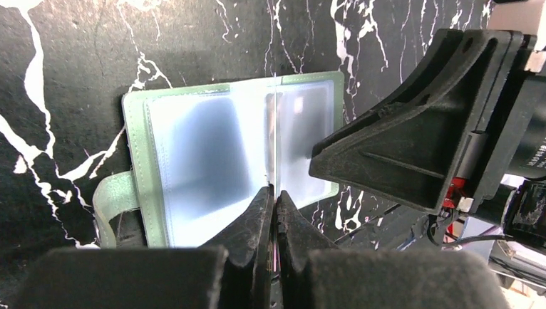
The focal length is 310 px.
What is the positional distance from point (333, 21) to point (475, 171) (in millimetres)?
141

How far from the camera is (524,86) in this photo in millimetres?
141

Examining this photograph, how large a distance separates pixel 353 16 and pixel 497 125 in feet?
0.447

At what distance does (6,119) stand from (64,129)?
20 mm

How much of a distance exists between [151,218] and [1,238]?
6.3 centimetres

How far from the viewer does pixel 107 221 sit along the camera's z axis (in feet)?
0.521

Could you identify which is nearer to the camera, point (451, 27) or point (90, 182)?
point (90, 182)

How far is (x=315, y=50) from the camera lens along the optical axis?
22.3 cm

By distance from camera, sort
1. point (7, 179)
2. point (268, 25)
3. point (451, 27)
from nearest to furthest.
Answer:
1. point (7, 179)
2. point (268, 25)
3. point (451, 27)

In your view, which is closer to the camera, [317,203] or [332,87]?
[332,87]

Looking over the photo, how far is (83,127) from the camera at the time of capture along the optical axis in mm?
146

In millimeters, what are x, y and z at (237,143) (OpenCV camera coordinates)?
(-22, -7, 195)

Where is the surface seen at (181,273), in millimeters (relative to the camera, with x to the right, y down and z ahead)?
(-9, 12, 32)

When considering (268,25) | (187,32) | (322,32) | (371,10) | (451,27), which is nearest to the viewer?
(187,32)

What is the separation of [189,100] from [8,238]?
4.10 inches

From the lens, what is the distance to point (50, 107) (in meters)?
0.136

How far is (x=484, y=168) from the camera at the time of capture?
15.9cm

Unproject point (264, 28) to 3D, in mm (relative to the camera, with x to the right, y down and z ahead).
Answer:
(-5, -79, 193)

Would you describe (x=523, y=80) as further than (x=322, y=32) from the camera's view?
No

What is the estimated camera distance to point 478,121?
155 millimetres

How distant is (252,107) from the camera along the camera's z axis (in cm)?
19.6

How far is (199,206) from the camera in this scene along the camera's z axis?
0.618 ft

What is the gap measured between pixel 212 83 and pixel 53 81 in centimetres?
7.6
